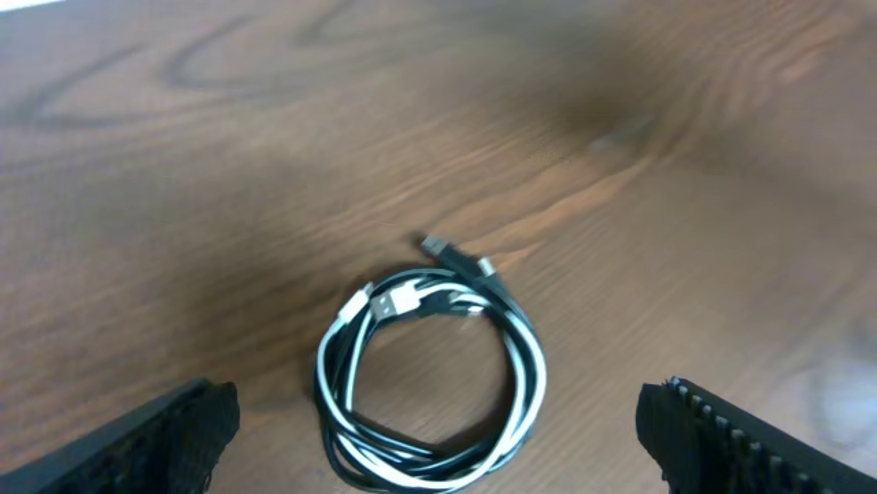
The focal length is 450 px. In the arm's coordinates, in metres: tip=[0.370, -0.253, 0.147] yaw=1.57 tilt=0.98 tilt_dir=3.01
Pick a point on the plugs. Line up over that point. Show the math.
Plugs: pixel (452, 254)
Spot straight below the gripper: (381, 457)
Offset right in the image ≈ 0.033 m
Offset up in the image ≈ 0.111 m
Image right, in the arm's axes = (cos(yaw), sin(yaw)) = (cos(1.57), sin(1.57)) = (0.001, 1.000)
Image up, in the arm's axes = (-sin(yaw), cos(yaw)) = (-1.000, 0.001)
Move = offset right × image right + offset up × image up = 0.033 × (0.001, 1.000) + 0.111 × (-1.000, 0.001) = (-0.111, 0.033) m
New position = tip + move = (0.370, -0.253) + (-0.111, 0.033) = (0.259, -0.220) m
Length of the move = √((-0.111)² + 0.033²) = 0.116 m
Lined up already (within 0.02 m)? 0.116 ≥ 0.02, so no
